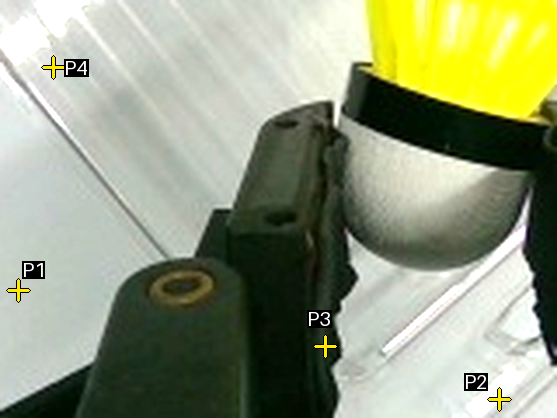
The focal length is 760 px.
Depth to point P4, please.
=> Estimated at 18.8 cm.
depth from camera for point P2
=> Looks like 19.5 cm.
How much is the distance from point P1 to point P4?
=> Best guess: 5.4 cm.
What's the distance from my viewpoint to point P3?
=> Roughly 8.3 cm from the viewpoint.
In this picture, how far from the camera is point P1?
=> It's about 19.1 cm away.
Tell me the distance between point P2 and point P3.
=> Straight line: 12.8 cm.
